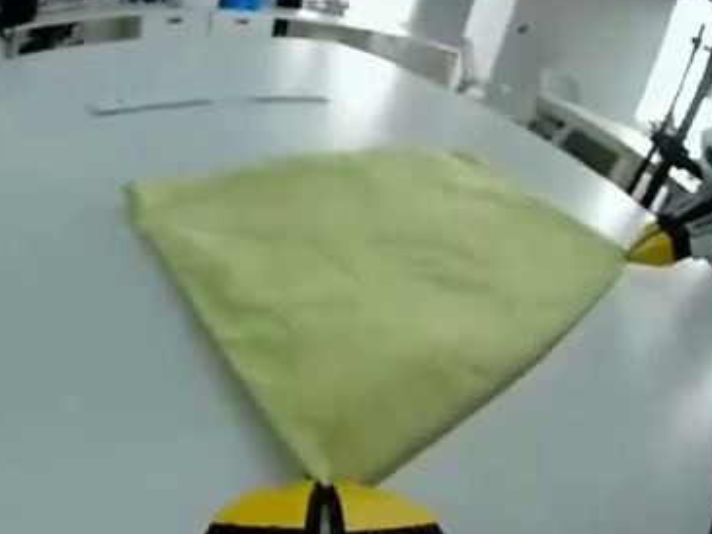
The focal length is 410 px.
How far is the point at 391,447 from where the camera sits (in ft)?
0.470

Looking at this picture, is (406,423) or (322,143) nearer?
(406,423)

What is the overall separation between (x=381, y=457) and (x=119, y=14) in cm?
243.8

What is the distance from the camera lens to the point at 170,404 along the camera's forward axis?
0.443ft

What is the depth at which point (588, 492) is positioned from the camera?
0.473 feet

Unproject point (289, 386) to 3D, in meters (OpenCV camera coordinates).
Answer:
(-0.025, 0.046, 0.152)

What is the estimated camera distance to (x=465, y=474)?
14.2cm

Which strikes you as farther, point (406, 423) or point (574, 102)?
point (574, 102)

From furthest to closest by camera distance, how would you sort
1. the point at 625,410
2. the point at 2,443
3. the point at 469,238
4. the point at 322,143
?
1. the point at 322,143
2. the point at 469,238
3. the point at 625,410
4. the point at 2,443

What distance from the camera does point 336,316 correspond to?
0.191 metres

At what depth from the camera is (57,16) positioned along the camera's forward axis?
1551 millimetres

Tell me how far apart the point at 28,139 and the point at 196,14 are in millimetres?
2113

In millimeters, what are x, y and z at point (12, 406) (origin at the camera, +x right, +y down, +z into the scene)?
(-129, 49, 110)

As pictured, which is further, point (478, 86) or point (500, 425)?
point (478, 86)

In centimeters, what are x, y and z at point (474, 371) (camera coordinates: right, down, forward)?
(5.7, 4.8, 18.6)

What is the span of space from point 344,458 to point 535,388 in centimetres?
10.9

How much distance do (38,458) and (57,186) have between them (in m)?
0.206

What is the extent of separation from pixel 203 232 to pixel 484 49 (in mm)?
4709

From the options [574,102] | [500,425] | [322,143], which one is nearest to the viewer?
[500,425]

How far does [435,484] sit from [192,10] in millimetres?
2442

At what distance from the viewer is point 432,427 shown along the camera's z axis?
15.5 cm

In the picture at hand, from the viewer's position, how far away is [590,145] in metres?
2.284

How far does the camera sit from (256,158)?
319mm
